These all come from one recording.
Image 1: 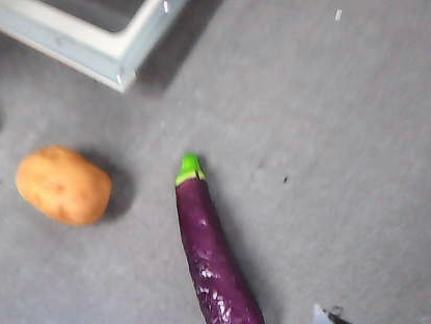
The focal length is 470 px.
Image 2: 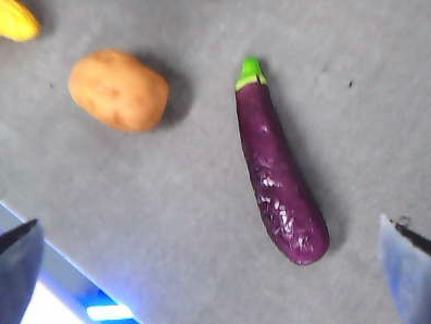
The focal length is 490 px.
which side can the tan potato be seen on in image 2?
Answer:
left
